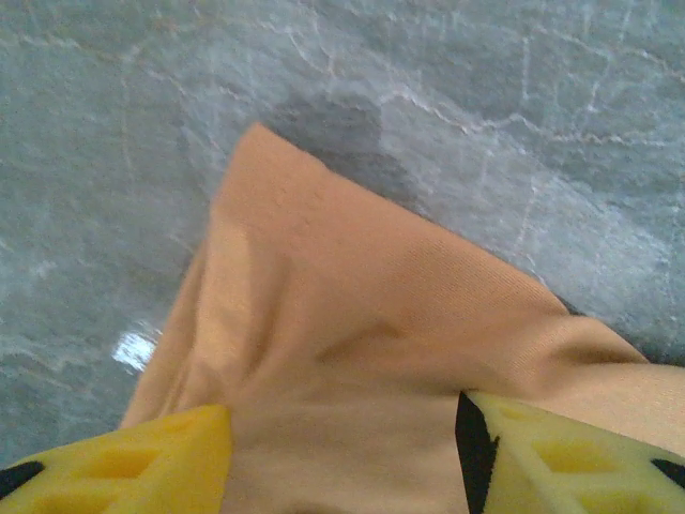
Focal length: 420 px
The depth of the spot at pixel (171, 149) is 9 cm.
From the viewpoint of this photo, the spot at pixel (414, 215) is 10 cm away.
Measured from the camera, the spot at pixel (246, 354) is 10 cm away.
From the lens, the spot at pixel (101, 64) is about 9 cm away.
Of the spot at pixel (522, 454) and the spot at pixel (548, 154), the lower depth value goes to the spot at pixel (522, 454).
The direct distance between the spot at pixel (522, 454) and the spot at pixel (401, 481) works out to 6 cm.
Straight-line distance, the spot at pixel (171, 149) to the spot at pixel (548, 154): 9 cm.
